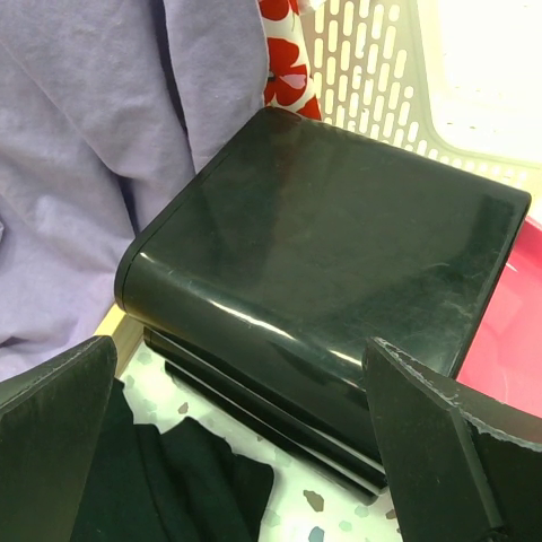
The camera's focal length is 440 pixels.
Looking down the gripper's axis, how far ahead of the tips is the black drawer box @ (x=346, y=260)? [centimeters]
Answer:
8.7
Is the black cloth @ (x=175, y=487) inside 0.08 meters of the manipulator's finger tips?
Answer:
No.
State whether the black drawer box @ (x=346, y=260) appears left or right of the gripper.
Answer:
right
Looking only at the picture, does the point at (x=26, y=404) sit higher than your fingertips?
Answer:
No.
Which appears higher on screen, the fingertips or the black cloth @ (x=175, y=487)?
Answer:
The fingertips.
